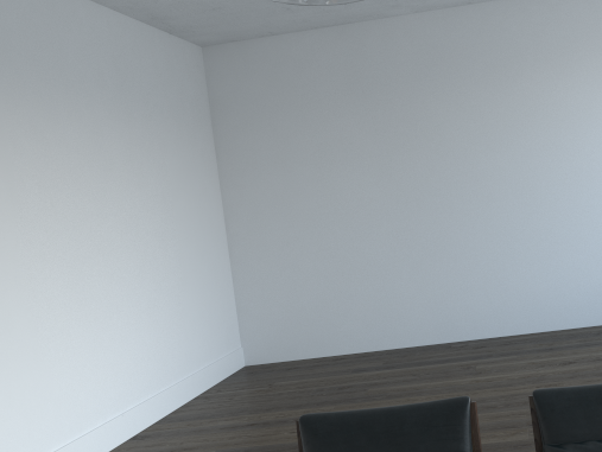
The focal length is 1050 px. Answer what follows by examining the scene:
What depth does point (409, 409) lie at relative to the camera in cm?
374

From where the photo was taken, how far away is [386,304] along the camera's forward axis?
10.3 meters

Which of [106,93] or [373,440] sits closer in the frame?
[373,440]

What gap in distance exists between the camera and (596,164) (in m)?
9.82

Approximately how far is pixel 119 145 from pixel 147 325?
1.41 metres

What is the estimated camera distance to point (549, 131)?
9899 millimetres

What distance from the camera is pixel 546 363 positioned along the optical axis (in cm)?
821

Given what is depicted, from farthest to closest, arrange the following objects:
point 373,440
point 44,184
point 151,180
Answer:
point 151,180
point 44,184
point 373,440

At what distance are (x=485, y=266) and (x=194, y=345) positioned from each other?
2.89m

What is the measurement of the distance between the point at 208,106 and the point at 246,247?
1460 millimetres

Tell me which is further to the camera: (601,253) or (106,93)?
(601,253)

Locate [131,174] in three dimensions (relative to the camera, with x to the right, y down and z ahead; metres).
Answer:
(-1.32, -0.40, 8.36)

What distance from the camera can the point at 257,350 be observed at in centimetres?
1061

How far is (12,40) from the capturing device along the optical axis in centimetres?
670

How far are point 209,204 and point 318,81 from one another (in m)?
1.62

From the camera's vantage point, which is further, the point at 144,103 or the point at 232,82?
the point at 232,82

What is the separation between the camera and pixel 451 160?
10.1m

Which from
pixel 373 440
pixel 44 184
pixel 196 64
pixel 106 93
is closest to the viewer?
pixel 373 440

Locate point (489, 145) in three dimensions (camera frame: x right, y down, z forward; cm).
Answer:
(182, -78, 1003)

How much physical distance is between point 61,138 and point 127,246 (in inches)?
47.3

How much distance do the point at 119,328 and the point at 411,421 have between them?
4.39 meters

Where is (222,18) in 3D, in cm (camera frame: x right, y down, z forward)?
(-68, -183, 927)

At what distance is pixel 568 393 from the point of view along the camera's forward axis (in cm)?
361
